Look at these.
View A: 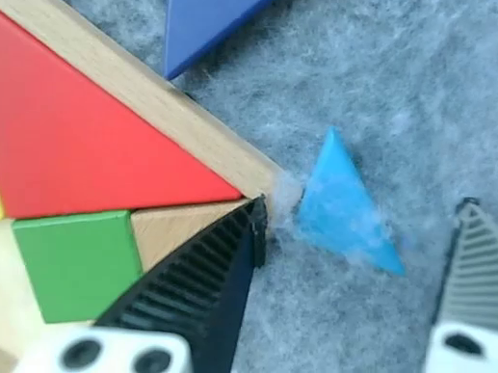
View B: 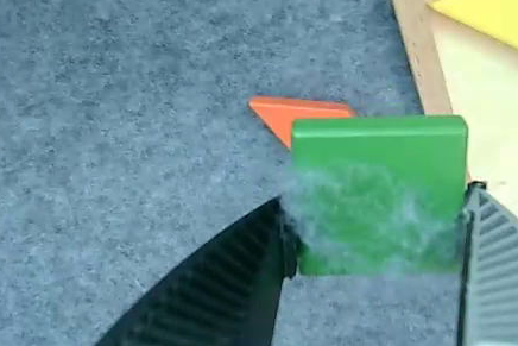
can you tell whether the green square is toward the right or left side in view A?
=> left
